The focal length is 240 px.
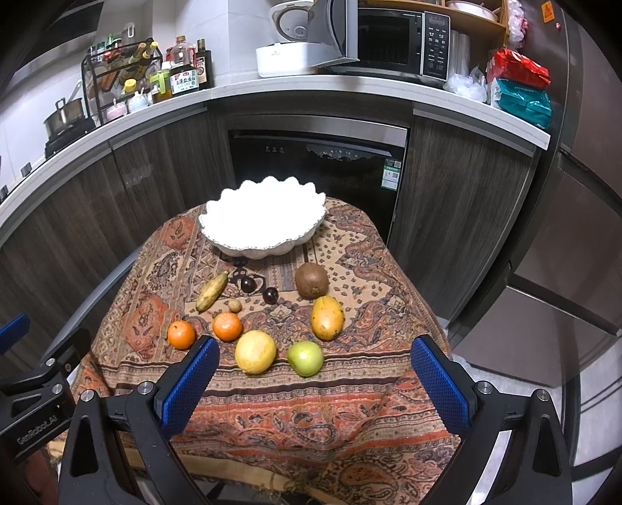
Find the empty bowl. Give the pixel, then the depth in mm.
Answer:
[262, 223], 563 mm

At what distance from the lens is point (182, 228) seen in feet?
1.896

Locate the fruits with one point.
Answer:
[255, 352]

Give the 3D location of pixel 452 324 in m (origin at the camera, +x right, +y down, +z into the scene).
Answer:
(0.541, 0.224, 0.806)

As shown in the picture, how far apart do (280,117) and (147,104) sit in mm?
583

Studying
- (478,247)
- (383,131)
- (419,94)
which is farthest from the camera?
(478,247)

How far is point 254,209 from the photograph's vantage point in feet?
1.947

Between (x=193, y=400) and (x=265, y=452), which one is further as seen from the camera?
(x=265, y=452)

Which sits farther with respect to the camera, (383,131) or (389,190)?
(389,190)

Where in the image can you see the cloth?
(311, 408)

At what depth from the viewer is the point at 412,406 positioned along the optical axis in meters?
0.233

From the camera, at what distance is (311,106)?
0.536 metres

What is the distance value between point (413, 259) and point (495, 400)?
716 millimetres

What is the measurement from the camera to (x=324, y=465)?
0.232 m

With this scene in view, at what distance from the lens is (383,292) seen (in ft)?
1.364

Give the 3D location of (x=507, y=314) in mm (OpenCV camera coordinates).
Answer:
(554, 136, 510)

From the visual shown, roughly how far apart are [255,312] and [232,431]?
202 millimetres

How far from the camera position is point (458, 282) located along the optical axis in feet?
2.245

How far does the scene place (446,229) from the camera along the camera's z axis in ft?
1.958

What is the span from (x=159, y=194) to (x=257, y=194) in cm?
33.7
